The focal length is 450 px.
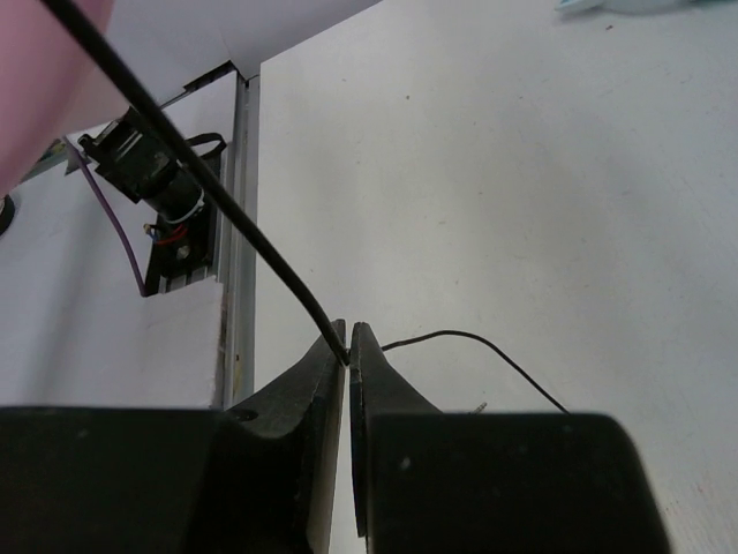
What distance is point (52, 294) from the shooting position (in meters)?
0.626

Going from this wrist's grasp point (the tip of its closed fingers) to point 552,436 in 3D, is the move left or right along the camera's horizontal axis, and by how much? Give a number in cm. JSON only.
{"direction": "right", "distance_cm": 2.0}

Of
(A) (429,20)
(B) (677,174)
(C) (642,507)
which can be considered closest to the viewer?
(C) (642,507)

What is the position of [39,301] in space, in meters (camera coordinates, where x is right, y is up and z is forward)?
(-0.466, -0.025, 0.631)

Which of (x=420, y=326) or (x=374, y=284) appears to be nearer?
(x=420, y=326)

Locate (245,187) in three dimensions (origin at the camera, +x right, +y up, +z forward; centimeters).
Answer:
(-16.0, 12.4, 58.2)

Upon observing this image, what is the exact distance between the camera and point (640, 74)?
0.412m

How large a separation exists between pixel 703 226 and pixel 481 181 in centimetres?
17.8

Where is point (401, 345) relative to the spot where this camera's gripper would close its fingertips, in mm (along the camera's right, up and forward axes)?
(33, -34, 221)

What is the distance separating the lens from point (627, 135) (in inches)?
15.19

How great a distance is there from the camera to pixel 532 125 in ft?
1.423

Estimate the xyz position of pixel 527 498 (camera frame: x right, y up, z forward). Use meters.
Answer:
(0.011, -0.015, 0.031)

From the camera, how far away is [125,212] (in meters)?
0.656

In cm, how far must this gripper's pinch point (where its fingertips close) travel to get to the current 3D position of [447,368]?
21.3

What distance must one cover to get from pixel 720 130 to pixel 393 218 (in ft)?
0.904

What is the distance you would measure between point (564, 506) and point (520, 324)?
1.071ft

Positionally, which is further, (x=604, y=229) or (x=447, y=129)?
(x=447, y=129)

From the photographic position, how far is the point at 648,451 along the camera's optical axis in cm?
26.9

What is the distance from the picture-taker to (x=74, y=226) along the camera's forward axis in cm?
70.0

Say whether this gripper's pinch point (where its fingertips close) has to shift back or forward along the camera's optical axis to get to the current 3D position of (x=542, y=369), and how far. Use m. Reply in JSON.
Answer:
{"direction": "forward", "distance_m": 0.168}

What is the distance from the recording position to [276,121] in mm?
617

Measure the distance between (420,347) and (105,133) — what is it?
0.385 metres

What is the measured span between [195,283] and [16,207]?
564mm

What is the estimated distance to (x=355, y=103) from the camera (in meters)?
0.566

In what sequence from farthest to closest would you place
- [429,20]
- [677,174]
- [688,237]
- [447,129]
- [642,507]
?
[429,20], [447,129], [677,174], [688,237], [642,507]

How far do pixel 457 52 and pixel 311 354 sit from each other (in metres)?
0.529

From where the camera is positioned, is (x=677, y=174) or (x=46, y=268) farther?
(x=46, y=268)
